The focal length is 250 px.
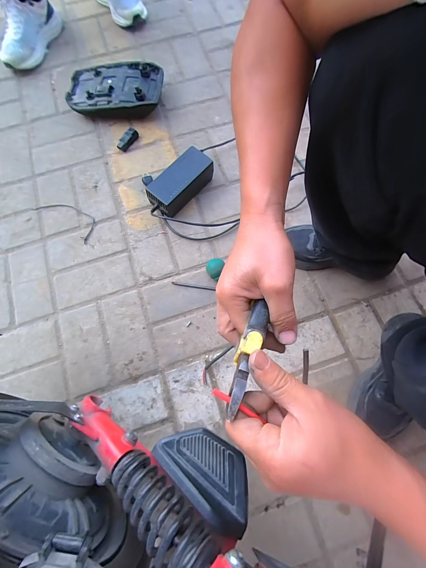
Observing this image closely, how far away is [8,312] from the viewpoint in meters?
0.569

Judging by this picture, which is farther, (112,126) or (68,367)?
(112,126)

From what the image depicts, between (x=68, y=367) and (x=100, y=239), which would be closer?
(x=68, y=367)

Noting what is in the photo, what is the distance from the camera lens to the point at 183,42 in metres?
0.755

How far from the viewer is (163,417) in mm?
503

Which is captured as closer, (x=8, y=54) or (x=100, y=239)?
(x=100, y=239)

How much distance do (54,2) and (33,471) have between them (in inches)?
49.80

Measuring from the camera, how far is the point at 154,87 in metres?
0.666

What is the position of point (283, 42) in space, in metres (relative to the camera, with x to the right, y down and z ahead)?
(0.063, -0.216, 0.219)

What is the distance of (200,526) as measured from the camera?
9.42 inches

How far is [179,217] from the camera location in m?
0.622

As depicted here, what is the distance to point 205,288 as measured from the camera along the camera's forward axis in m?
0.573

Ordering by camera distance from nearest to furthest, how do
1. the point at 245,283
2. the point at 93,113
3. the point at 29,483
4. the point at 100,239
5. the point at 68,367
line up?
1. the point at 245,283
2. the point at 29,483
3. the point at 68,367
4. the point at 100,239
5. the point at 93,113

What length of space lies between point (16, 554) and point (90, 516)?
0.289ft

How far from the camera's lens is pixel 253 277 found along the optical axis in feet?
0.690

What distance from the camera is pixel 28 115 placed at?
714mm

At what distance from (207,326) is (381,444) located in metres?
0.403

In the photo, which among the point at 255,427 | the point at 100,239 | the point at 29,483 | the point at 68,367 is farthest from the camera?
the point at 100,239

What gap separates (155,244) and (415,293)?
62.1cm

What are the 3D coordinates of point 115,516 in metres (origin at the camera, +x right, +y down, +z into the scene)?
(-0.134, 0.321, 0.338)

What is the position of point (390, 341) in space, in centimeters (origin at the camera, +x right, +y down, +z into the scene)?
(32.0, 10.3, 44.2)

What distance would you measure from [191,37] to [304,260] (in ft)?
2.621

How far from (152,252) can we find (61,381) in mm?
344
